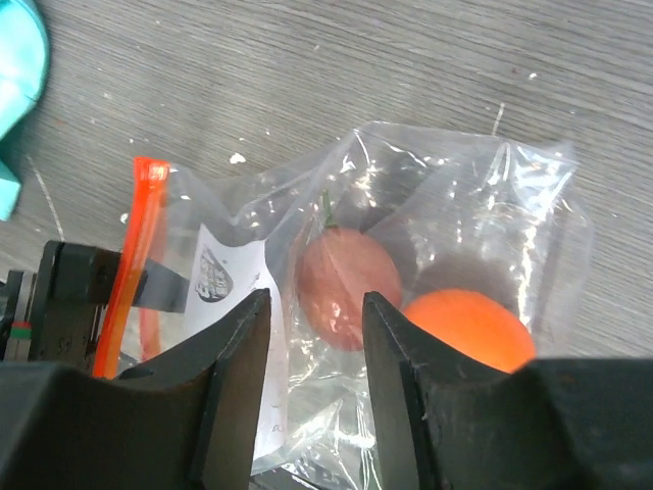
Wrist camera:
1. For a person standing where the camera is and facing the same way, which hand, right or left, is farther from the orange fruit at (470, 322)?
left
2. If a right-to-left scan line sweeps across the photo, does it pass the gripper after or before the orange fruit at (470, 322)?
after
